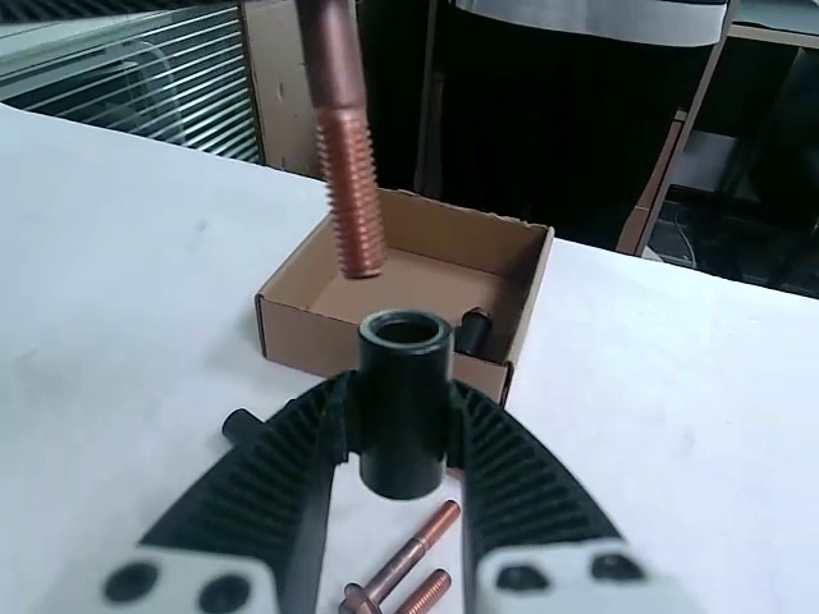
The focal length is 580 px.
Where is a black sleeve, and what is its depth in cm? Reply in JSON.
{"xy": [406, 384], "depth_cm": 12.4}
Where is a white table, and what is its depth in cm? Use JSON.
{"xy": [115, 320], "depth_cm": 38.0}
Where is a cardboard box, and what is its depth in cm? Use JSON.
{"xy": [320, 326], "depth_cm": 32.8}
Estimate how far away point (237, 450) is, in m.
0.106
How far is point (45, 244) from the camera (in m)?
0.440
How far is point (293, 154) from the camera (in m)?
1.272
